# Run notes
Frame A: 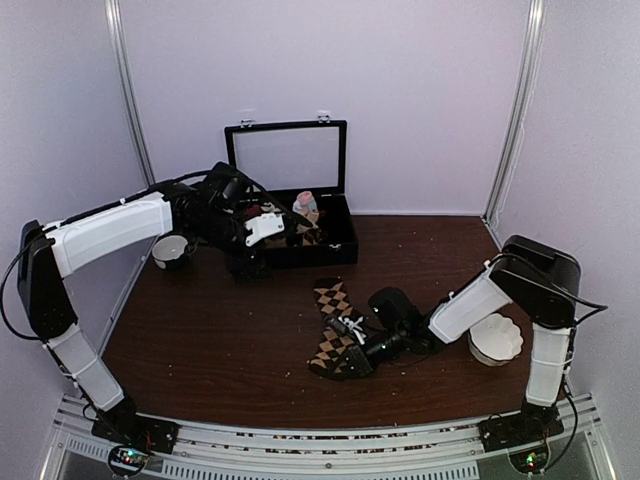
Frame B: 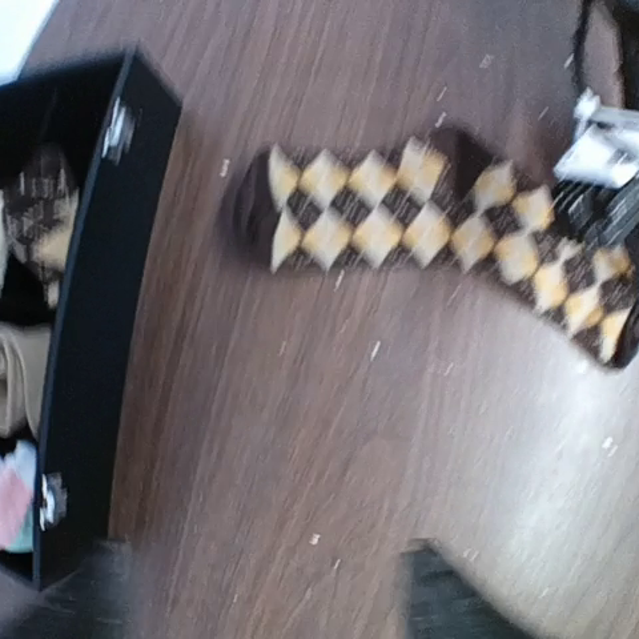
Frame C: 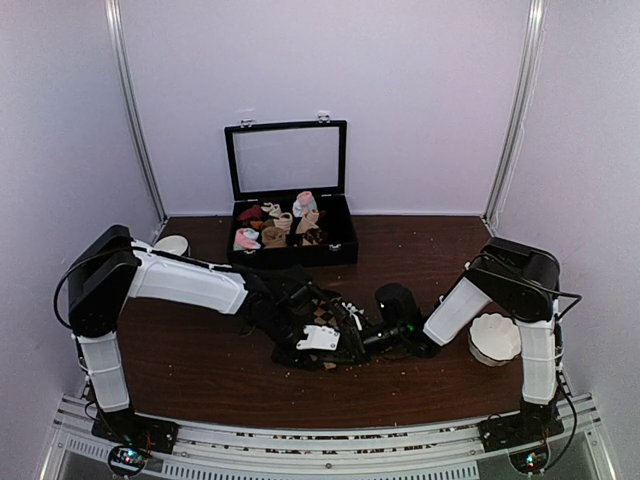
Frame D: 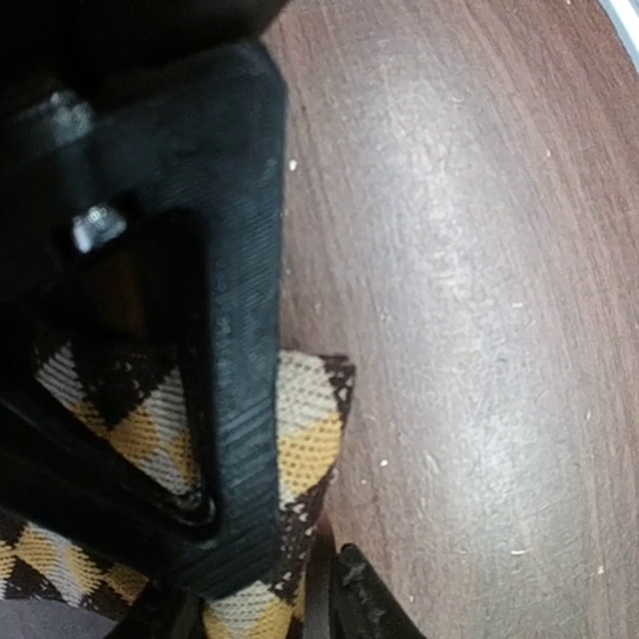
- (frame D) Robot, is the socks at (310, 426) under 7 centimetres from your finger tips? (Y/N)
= Y
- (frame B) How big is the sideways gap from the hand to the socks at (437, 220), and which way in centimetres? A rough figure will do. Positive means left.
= -10
